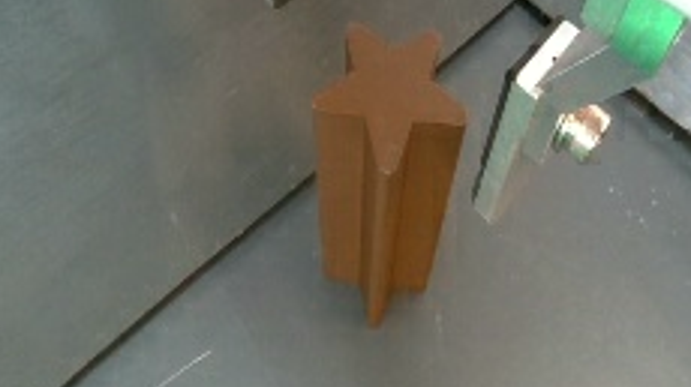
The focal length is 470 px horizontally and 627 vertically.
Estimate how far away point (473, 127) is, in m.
0.29
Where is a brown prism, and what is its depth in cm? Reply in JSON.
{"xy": [389, 139], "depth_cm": 15.6}
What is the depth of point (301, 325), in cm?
23.2
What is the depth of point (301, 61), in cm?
25.5
